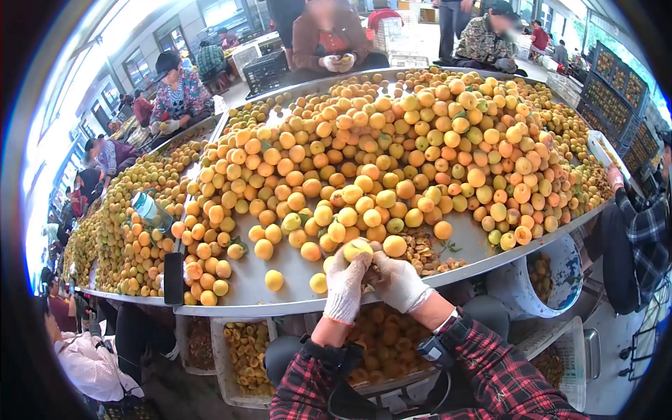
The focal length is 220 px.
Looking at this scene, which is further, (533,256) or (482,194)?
(533,256)

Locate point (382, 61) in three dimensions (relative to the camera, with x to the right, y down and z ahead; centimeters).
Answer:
(16.5, -92.9, 106.1)

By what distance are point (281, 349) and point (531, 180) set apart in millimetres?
720

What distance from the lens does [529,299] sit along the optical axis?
444mm

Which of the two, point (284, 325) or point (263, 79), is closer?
point (284, 325)

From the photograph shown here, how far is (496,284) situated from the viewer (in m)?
0.691

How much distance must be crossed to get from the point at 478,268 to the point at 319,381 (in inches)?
15.25

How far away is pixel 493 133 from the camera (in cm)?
48.0

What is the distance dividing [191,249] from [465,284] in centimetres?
101.9

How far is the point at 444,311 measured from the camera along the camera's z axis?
0.307 metres

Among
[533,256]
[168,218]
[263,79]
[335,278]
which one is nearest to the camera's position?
[335,278]

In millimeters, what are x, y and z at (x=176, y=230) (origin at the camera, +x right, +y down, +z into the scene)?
(-577, 52, 515)

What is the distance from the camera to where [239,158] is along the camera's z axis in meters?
0.582

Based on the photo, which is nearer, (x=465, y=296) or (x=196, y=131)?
(x=465, y=296)

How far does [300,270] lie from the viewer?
0.548 m

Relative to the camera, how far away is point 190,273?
459mm

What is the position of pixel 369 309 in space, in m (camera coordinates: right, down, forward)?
(0.051, 0.332, 0.702)

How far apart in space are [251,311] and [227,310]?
74 millimetres

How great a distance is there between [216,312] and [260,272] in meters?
0.173

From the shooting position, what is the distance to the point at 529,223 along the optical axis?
423mm

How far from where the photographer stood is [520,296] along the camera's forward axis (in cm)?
48.7

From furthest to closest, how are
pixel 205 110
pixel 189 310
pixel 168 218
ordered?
pixel 205 110
pixel 168 218
pixel 189 310

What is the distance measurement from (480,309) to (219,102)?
2.554 m
